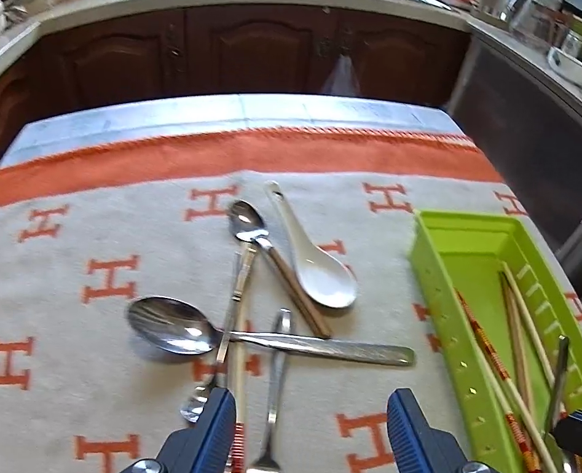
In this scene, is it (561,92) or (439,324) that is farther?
(561,92)

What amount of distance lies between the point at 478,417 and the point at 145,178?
363mm

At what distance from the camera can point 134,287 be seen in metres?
0.28

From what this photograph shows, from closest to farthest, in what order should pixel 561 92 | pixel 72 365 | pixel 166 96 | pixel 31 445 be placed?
pixel 31 445 → pixel 72 365 → pixel 561 92 → pixel 166 96

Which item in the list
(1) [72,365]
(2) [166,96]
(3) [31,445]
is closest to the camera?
(3) [31,445]

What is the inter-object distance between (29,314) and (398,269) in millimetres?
312

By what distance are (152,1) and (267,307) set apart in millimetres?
783

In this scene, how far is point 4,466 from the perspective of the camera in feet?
0.54

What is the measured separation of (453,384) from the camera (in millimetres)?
240

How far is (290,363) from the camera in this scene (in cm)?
24.6

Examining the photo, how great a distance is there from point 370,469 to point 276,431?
2.53 inches

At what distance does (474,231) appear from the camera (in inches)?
12.57

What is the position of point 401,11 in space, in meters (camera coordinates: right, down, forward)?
(0.267, -0.592, 0.820)

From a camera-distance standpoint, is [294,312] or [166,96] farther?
[166,96]

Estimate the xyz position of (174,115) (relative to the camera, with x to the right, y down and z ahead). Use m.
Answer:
(-0.154, -0.166, 0.472)

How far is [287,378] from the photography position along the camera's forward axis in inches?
9.35

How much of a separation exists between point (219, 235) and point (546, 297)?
11.41 inches

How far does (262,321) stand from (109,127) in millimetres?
356

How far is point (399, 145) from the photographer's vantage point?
0.46 m

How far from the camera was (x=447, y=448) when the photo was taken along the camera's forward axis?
0.261 feet

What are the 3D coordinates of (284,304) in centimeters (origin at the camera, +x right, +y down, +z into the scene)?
(-0.5, 5.0, 27.8)

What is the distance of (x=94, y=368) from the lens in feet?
0.74

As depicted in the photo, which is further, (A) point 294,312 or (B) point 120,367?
(A) point 294,312
